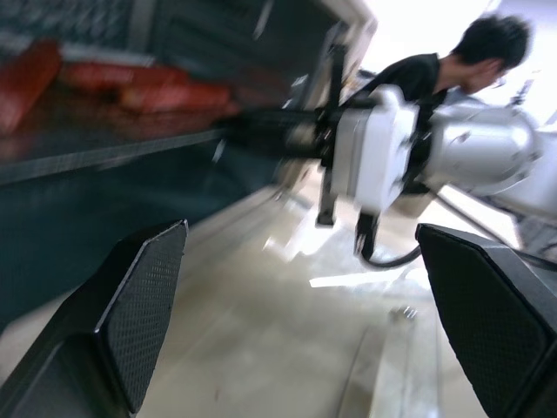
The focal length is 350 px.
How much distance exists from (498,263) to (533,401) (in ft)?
0.082

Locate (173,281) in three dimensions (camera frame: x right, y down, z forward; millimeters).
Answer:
(-27, 19, 89)

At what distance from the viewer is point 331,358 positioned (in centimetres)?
21.1

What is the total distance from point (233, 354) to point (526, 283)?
0.159 m

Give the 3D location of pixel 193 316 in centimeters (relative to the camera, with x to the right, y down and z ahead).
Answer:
(-4.9, 6.2, 20.0)

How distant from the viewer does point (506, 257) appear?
0.072 meters

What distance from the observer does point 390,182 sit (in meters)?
0.161

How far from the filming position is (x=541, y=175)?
20.8 centimetres

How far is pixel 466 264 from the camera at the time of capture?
7.7cm

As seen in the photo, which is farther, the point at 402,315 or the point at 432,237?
the point at 402,315

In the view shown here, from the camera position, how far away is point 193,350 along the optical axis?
0.183m

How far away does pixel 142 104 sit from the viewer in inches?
8.49

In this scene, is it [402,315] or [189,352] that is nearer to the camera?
[189,352]

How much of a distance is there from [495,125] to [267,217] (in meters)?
0.186

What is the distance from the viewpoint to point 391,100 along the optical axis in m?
0.161

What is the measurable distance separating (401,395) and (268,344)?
0.280ft

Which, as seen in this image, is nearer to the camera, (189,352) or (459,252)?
(459,252)

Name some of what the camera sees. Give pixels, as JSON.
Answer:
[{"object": "person", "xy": [436, 77]}]
